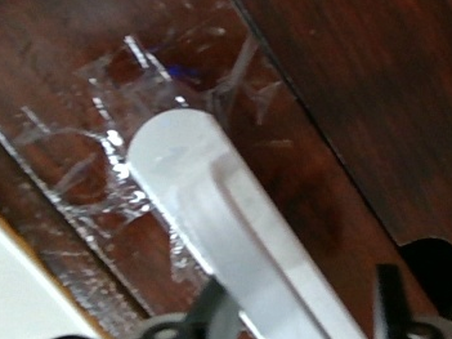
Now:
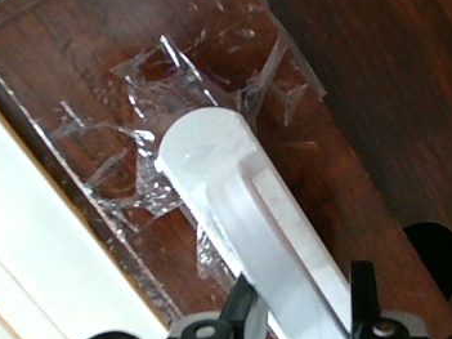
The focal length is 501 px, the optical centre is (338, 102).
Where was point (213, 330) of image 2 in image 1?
on the gripper
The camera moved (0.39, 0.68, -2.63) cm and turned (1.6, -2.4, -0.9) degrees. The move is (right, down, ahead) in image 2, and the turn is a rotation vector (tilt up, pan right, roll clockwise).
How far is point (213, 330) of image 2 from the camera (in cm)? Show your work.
Same point in image 1: it moves with the camera, so can't triangulate
Estimated depth ≈ 11.4 cm
